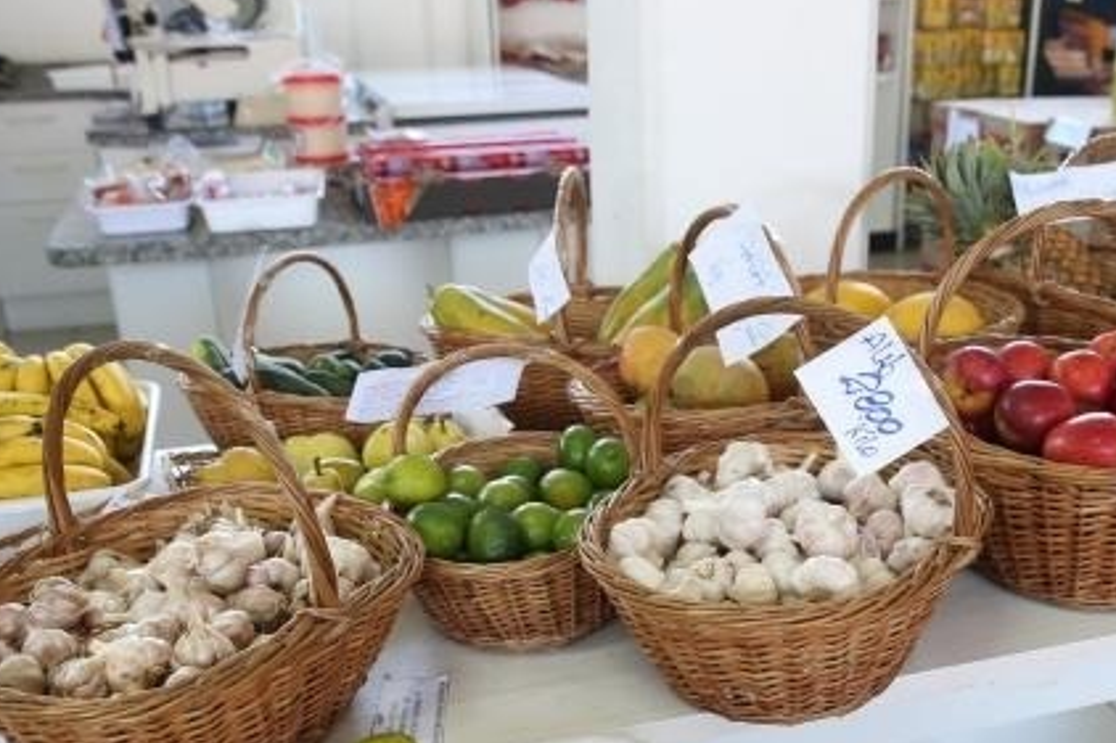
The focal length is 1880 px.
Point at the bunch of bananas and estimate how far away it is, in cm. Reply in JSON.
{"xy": [1, 427], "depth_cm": 182.3}
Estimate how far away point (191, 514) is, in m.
1.553
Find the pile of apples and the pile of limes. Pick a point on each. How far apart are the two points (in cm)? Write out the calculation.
Pile of apples: at (1093, 403), depth ~ 157.6 cm
Pile of limes: at (503, 498), depth ~ 156.1 cm
Offset across the image ~ 50.1 cm
Depth offset = 157.6 - 156.1 = 1.5 cm
Straight-line distance = sqrt(offset across the image**2 + depth offset**2) = sqrt(50.1**2 + 1.5**2) = 50.1 cm
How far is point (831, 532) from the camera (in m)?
1.418
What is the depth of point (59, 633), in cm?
137.2
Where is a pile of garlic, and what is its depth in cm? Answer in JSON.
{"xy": [157, 609], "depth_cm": 138.5}
